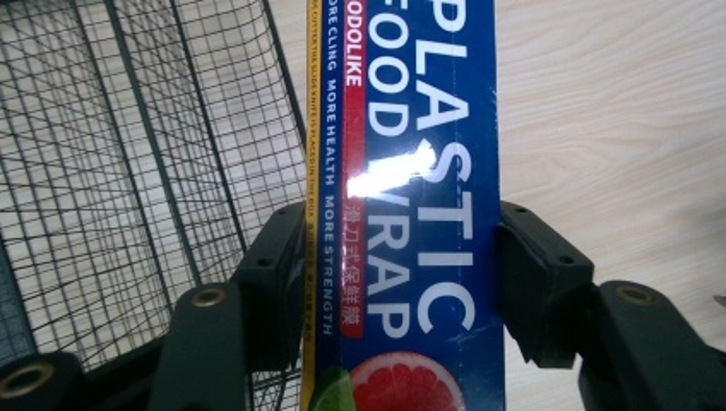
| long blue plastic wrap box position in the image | [411, 213] |
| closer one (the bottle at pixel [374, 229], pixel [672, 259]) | bottle not found |
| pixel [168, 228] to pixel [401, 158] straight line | 29.8 centimetres |
